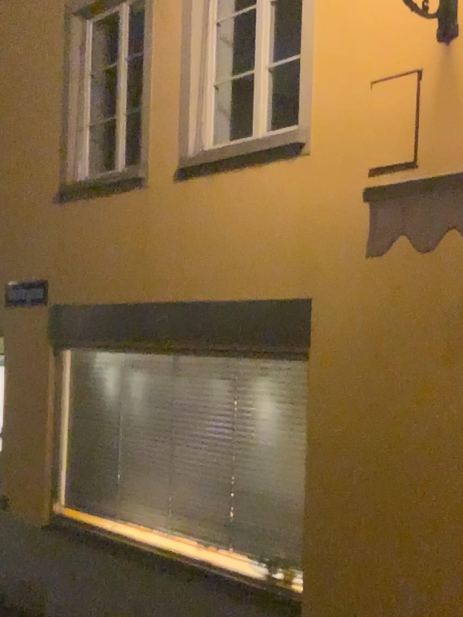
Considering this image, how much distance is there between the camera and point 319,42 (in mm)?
4958

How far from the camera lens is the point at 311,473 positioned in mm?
4903

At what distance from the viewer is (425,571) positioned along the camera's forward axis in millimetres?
4282

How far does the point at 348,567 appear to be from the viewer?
4.68 metres

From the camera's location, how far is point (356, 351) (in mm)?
4719

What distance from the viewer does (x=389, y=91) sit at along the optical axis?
4.64m
